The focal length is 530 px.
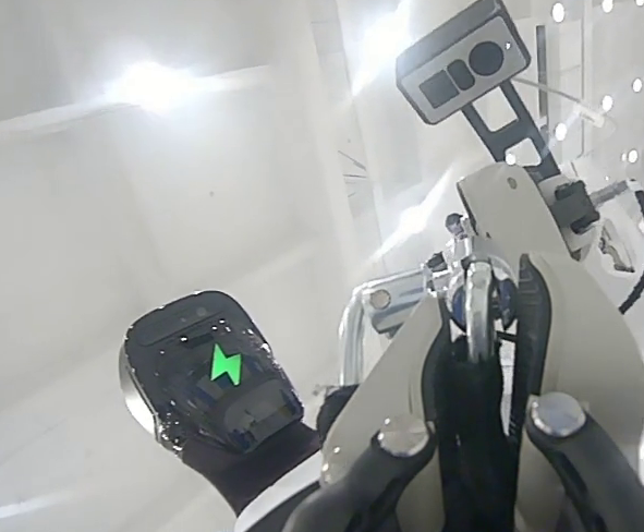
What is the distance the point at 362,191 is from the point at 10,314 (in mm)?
2607

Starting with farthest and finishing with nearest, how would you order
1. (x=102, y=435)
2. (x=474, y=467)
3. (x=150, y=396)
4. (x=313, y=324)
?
(x=313, y=324) → (x=102, y=435) → (x=150, y=396) → (x=474, y=467)

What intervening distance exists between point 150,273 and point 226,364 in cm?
313.6

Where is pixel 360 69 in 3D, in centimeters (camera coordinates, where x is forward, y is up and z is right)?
(435.2, 162.7, 33.2)

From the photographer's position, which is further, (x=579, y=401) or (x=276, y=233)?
(x=276, y=233)

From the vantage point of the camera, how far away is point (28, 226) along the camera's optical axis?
10.752 ft

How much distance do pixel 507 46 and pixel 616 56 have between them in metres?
7.782

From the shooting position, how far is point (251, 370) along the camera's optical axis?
2.374 ft

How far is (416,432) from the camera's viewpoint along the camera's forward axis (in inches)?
3.33

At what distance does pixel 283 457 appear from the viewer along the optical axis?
27.12 inches

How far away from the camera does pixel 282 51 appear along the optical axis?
3.932 meters

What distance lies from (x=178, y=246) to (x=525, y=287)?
380.3 centimetres

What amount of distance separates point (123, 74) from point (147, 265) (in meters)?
1.161

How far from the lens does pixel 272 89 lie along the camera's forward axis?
3957 millimetres

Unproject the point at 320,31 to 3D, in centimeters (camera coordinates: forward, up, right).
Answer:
(415.3, 182.0, 1.1)

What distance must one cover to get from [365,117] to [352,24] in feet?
2.361

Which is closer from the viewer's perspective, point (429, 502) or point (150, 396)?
point (429, 502)

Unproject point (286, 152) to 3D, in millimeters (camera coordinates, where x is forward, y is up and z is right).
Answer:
(4094, 863, -236)

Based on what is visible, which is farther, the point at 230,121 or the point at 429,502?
the point at 230,121

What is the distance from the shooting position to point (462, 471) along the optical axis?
0.334 feet

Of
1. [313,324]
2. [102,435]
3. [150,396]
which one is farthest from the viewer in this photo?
[313,324]

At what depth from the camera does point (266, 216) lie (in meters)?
4.097

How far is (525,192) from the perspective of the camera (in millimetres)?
220
